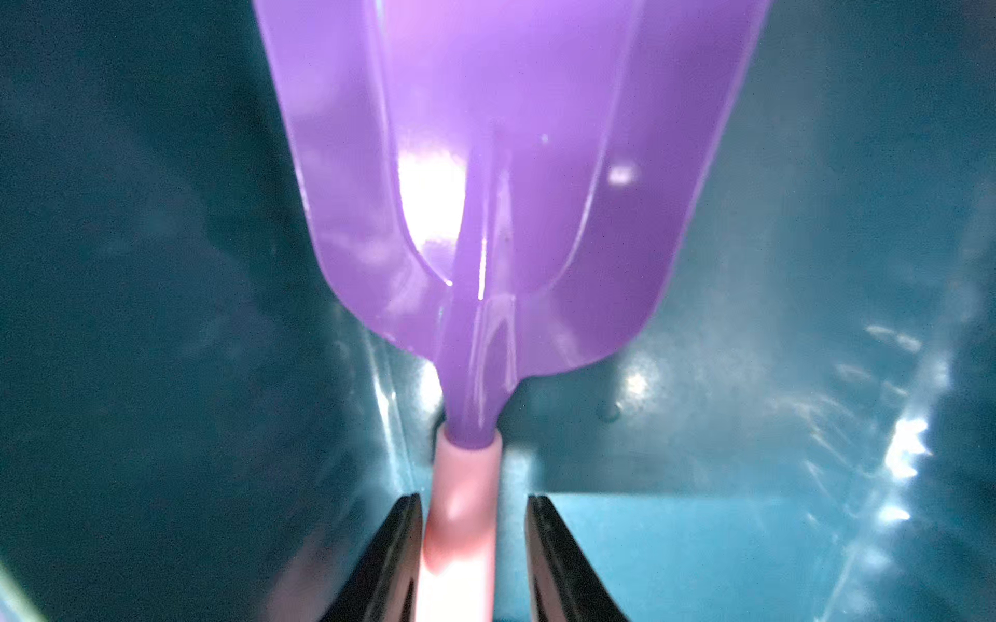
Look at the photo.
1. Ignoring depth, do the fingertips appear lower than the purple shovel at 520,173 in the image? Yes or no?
yes
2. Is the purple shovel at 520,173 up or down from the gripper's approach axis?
up
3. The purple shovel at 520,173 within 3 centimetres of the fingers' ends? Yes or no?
no
